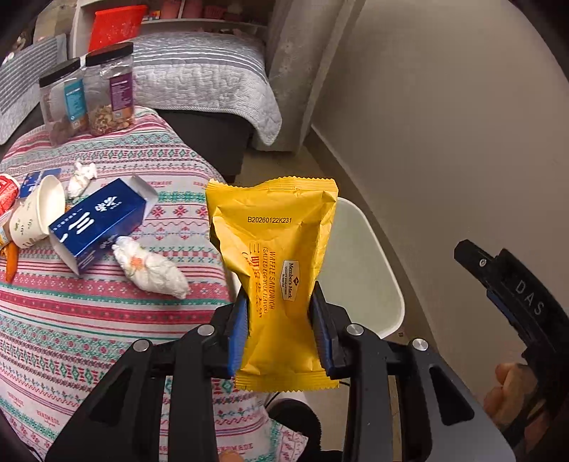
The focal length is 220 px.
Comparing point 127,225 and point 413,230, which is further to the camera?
point 413,230

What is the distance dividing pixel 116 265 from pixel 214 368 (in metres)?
0.197

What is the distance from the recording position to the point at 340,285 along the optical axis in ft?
1.281

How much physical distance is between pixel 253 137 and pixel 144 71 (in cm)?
44.4

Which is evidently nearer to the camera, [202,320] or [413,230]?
[202,320]

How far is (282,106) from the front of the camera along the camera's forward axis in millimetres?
594

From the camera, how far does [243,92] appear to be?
0.365 metres

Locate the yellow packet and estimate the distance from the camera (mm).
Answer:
(276, 263), 110 mm

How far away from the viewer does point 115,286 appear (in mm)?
175

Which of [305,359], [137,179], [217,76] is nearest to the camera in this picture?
[305,359]

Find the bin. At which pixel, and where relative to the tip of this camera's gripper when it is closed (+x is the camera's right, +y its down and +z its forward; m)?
(370, 270), offset (0.143, 0.022, 0.193)

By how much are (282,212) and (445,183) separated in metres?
0.522

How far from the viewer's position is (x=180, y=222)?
0.776 feet

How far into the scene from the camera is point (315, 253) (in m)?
0.107

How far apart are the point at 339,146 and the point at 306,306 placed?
0.765 meters

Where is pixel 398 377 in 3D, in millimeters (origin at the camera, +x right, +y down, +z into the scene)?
(45, 54, 61)

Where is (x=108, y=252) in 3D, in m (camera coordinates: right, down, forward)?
(-0.190, 0.019, 0.188)

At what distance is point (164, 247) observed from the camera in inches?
8.46

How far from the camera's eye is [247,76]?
1.177 ft
